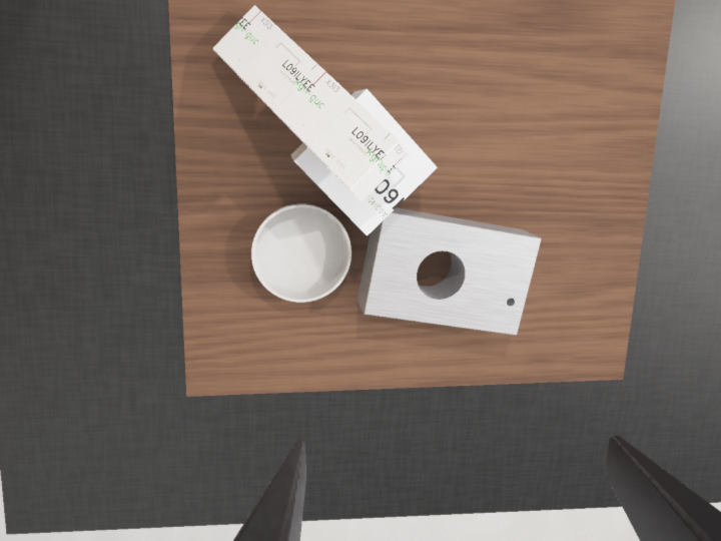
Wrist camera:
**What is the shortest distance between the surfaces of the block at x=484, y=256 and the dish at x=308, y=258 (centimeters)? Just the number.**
1.5

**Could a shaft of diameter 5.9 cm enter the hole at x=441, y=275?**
nope

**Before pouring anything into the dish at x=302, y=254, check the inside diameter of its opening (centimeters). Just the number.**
7.1

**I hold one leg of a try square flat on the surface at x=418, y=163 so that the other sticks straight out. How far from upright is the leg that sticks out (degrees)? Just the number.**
0

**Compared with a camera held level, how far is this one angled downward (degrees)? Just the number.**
73

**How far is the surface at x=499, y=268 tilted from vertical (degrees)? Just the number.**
90

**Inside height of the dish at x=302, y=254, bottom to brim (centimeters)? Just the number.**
1.5

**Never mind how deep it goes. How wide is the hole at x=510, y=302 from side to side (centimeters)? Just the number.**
0.7

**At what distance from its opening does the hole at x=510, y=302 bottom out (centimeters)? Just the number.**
0.8

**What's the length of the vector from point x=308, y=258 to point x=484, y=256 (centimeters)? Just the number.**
13.4

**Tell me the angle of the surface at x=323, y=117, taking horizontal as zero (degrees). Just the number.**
38

